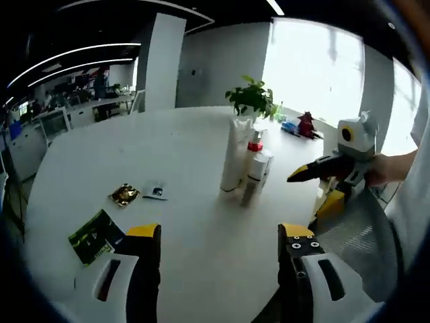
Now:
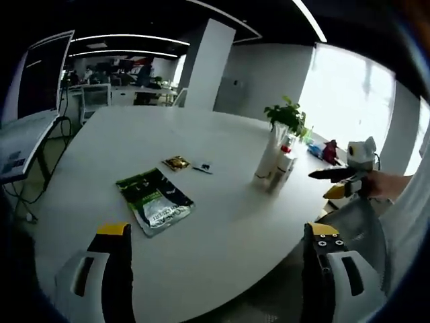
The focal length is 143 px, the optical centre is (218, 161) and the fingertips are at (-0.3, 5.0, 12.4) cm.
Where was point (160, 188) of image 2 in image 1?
[108, 238]
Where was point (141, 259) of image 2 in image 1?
out of view
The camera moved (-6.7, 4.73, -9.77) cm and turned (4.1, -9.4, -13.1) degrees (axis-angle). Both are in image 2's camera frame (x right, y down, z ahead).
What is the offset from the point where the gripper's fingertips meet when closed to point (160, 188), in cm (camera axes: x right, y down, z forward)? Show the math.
Match in image 1: (108, 238)
Lens distortion: too large to triangulate
Depth by eye: about 29.2 cm
Right of the camera: about -12.7 cm
Down from the camera: about 6.0 cm
From the fingertips = (right, down, depth) - fingertips = (-12.7, 6.0, 29.2) - (-0.3, 5.0, 12.4) = (-12.4, 1.0, 16.8) cm
Would the fingertips close on that exact spot? no
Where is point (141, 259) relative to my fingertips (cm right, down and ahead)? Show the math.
Match in image 1: out of view, so can't triangulate
Depth by eye: about 15.1 cm
Right of the camera: about -11.3 cm
Down from the camera: about 14.4 cm
From the fingertips = (right, down, depth) - fingertips = (-11.3, 14.4, 15.1) - (-0.3, 5.0, 12.4) = (-11.0, 9.4, 2.7) cm
Would the fingertips close on that exact spot? no
